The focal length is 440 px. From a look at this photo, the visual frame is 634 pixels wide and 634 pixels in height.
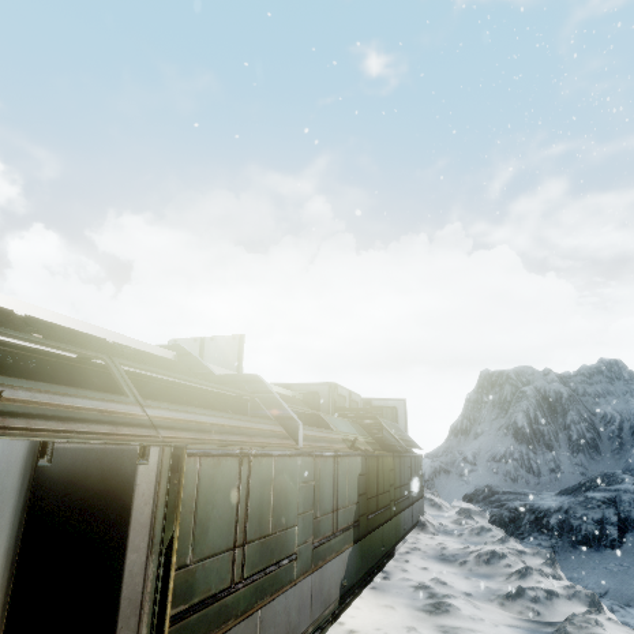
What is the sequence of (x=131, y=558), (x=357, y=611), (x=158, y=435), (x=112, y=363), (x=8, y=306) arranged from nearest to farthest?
(x=131, y=558)
(x=158, y=435)
(x=112, y=363)
(x=8, y=306)
(x=357, y=611)

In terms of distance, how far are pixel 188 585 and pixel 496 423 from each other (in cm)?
3652

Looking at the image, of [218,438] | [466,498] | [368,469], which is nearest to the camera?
[218,438]

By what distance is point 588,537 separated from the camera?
1672 cm

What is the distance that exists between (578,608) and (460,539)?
6.93m

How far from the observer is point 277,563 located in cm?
571

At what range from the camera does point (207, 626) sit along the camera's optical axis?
4191 mm

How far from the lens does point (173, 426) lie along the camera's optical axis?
182 inches

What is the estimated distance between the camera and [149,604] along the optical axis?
12.1 feet

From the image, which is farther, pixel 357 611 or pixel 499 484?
pixel 499 484

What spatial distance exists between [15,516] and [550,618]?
11.2 metres

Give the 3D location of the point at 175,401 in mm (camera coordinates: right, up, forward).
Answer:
(-4082, -2447, 12176)

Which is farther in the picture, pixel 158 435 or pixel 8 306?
pixel 8 306

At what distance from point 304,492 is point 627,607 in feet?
38.5

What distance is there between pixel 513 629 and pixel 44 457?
894cm

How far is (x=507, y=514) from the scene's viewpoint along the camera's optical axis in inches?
776

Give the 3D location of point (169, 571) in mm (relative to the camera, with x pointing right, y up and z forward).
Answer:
(-1333, -2299, 3807)

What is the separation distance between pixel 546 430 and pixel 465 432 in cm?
673

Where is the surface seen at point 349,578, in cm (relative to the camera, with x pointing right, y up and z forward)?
(61, -521, 861)

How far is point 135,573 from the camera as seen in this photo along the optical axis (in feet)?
11.7

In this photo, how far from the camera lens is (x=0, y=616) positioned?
2.34m

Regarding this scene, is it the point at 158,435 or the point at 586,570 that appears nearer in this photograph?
the point at 158,435

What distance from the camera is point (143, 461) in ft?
12.3
